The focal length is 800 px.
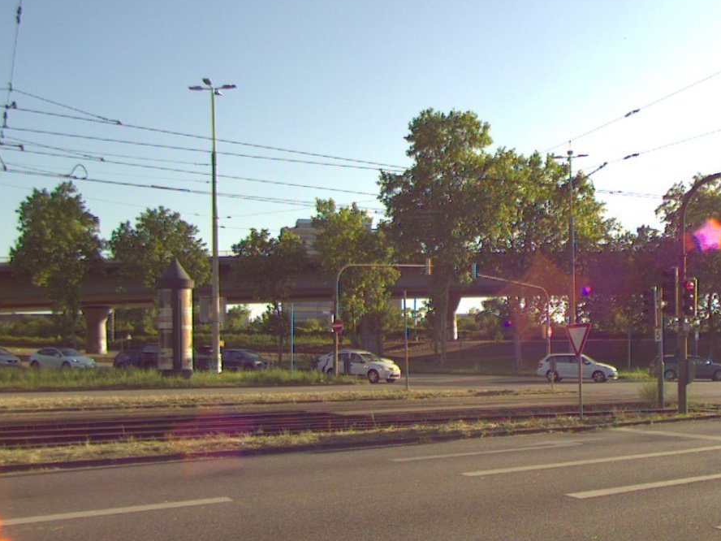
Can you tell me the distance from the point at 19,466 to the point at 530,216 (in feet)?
176

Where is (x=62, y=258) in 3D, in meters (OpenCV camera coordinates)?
(-27.24, -0.88, 76.09)

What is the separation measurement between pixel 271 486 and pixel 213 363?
32744 millimetres

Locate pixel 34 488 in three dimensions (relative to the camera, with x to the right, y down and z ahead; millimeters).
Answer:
(-3386, 2185, 8427)

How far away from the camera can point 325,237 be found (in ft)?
194

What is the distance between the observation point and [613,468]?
926 centimetres

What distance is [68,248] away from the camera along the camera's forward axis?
76674mm

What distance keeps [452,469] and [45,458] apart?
5282 mm

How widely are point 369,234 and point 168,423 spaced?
44611 millimetres

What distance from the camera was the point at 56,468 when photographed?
389 inches

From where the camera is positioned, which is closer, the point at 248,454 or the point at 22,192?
the point at 248,454

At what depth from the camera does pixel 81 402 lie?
70.3ft

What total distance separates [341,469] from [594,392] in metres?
17.7

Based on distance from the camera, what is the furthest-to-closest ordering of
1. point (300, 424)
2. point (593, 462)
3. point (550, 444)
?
point (300, 424), point (550, 444), point (593, 462)

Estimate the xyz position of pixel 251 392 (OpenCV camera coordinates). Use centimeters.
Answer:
(-325, 353, 2408)

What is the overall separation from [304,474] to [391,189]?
158 feet

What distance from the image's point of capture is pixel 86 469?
981 centimetres

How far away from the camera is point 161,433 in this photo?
549 inches

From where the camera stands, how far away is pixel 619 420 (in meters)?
15.6

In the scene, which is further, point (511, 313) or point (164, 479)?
point (511, 313)

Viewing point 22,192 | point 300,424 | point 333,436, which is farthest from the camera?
point 22,192

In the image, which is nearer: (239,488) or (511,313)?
(239,488)

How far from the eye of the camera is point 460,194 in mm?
52476
